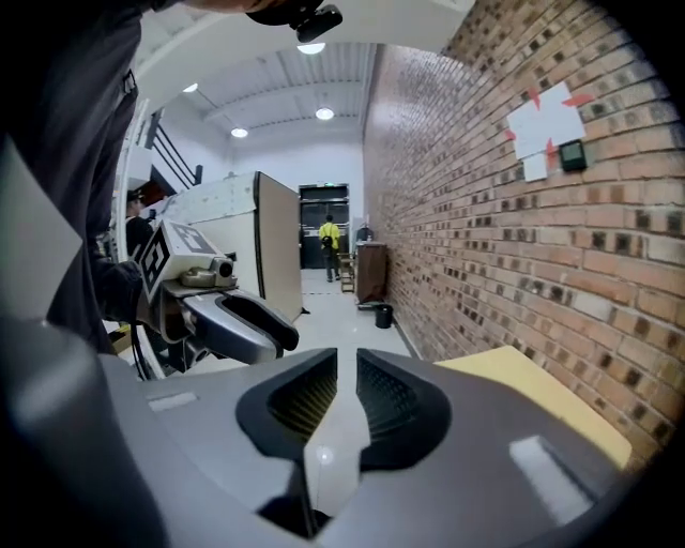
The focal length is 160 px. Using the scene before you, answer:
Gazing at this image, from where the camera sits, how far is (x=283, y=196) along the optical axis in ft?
5.607

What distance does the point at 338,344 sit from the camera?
5.610 feet

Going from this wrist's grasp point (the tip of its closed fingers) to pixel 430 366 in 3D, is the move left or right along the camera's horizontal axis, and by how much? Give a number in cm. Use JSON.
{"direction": "right", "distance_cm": 5.2}

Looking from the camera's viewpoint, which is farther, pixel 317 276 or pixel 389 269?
pixel 317 276

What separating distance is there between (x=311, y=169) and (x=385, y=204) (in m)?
3.597

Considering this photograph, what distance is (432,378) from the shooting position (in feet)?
0.200

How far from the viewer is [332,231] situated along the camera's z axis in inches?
143.07

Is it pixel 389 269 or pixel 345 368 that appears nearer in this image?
pixel 345 368

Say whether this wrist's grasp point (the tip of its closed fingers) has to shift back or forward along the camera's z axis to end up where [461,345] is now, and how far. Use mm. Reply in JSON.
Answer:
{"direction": "forward", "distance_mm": 653}

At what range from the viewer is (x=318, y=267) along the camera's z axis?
5117 millimetres

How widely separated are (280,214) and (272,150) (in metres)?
4.566

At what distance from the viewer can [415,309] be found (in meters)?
1.427

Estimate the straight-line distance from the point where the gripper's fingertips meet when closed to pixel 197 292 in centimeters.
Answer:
14.6

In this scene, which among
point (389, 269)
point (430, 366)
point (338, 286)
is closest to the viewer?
point (430, 366)

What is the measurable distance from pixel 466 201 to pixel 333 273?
3.621 meters

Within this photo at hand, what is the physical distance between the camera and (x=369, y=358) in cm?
9.5

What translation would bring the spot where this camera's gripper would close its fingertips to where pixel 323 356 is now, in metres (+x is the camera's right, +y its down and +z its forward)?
(-0.007, 0.002, -0.010)

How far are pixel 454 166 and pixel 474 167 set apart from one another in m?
0.186

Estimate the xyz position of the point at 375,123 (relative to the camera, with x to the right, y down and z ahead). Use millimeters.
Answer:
(605, -3008, 2587)

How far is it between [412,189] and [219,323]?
5.551ft

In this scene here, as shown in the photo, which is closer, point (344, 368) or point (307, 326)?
point (344, 368)

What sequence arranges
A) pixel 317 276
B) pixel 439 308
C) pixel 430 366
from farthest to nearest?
pixel 317 276, pixel 439 308, pixel 430 366

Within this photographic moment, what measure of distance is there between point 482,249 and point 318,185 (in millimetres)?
5038

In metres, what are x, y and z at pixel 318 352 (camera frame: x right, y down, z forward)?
(-0.018, 0.054, 0.099)

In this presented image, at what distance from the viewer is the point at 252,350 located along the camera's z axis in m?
0.108

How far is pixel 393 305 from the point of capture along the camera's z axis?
210.0 centimetres

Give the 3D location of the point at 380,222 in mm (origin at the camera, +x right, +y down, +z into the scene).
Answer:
(613, -860, 2725)
